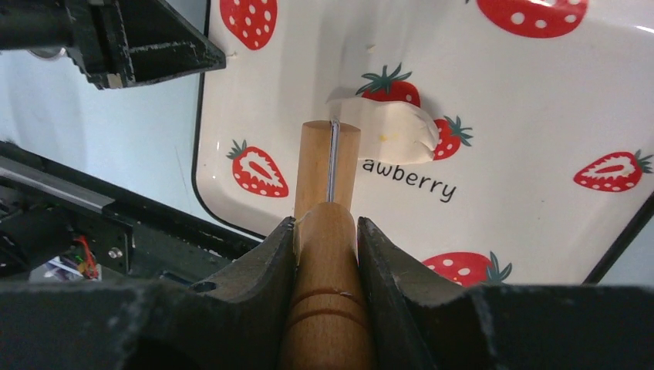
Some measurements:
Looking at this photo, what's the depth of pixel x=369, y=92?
26.1 centimetres

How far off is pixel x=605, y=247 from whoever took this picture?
25.4 centimetres

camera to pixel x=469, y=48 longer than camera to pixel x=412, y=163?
no

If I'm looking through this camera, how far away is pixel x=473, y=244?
28.6 centimetres

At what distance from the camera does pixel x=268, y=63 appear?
27.3 centimetres

